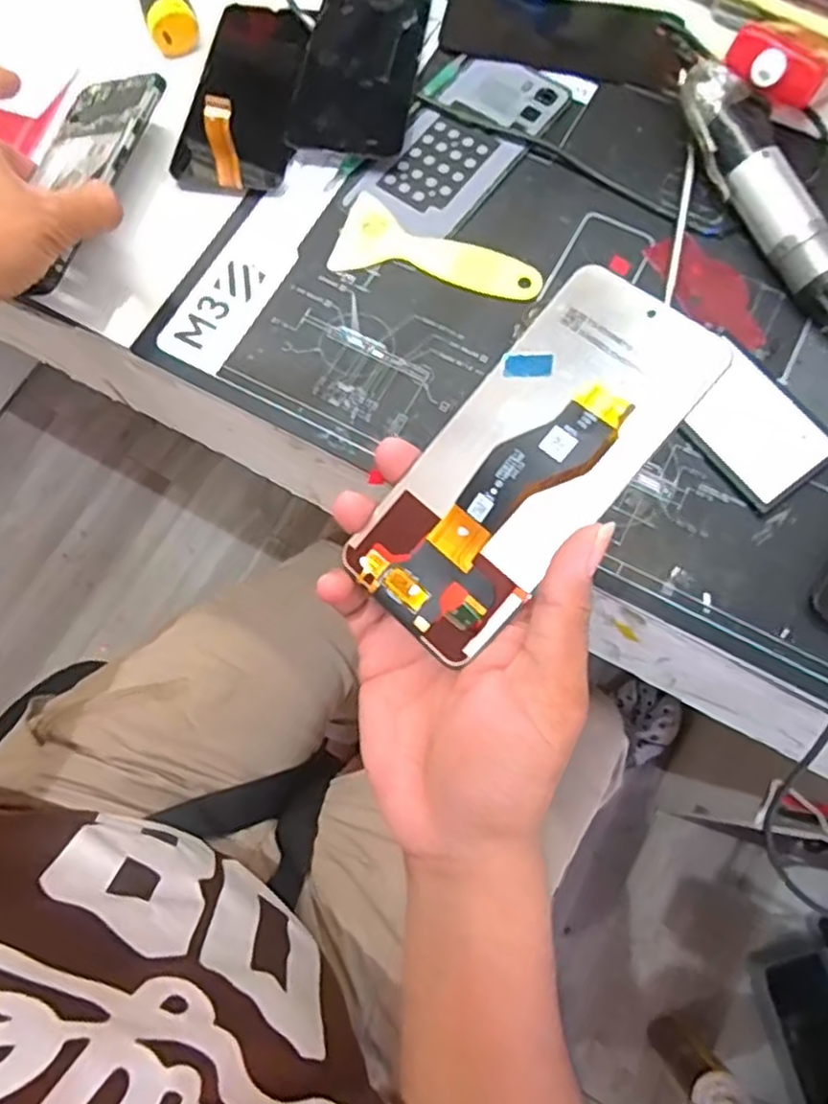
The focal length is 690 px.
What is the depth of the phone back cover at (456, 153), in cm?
43.9
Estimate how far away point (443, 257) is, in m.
0.416
